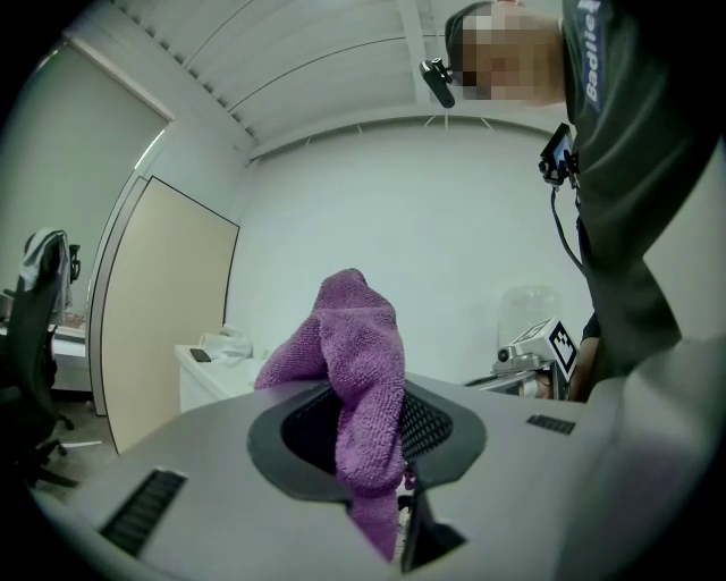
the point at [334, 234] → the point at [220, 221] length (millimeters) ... 1115
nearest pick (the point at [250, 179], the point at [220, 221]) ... point at [220, 221]
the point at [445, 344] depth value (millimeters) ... 750
